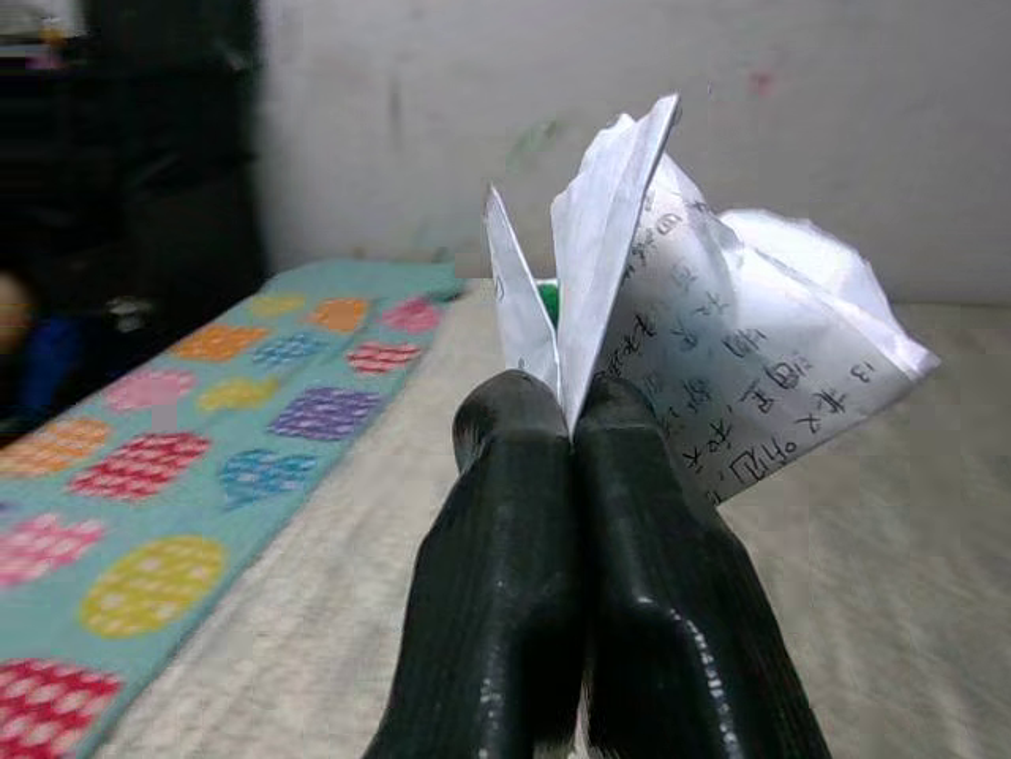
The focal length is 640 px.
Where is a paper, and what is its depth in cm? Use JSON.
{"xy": [760, 339], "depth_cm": 10.5}
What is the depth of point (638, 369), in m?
0.117
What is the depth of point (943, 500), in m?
0.703
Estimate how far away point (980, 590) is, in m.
0.595
